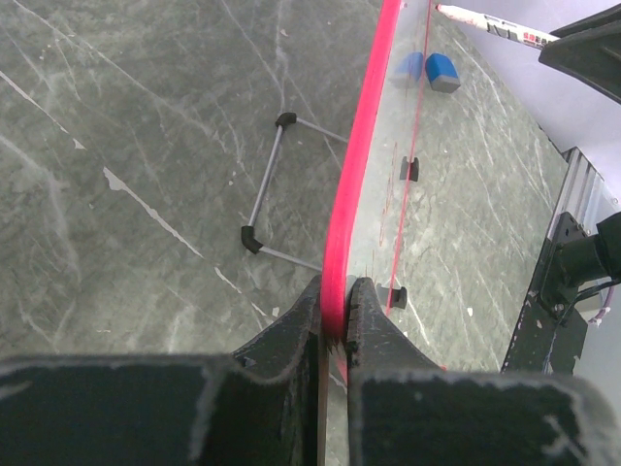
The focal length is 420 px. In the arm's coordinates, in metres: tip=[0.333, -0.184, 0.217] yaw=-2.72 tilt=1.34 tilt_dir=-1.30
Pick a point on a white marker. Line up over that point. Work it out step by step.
White marker: at (522, 34)
Spot straight below the gripper: (199, 351)
Offset right in the picture ~ 0.127 m
Offset up in the picture ~ 0.193 m
Picture right, in the arm's axes = (cos(yaw), sin(yaw)) = (cos(-2.72), sin(-2.72)) = (-0.912, -0.409)
Picture up, in the arm's axes = (-sin(yaw), cos(yaw)) = (0.409, -0.912)
Move = offset right * picture right + offset up * picture up = 0.127 * (-0.912, -0.409) + 0.193 * (0.409, -0.912) = (-0.037, -0.228) m
Target = tip + move = (0.333, -0.184) + (-0.037, -0.228) = (0.296, -0.412) m
Length of the move = sqrt((-0.037)**2 + (-0.228)**2) = 0.231 m
Already lined up (within 0.02 m)? 0.231 >= 0.02, so no
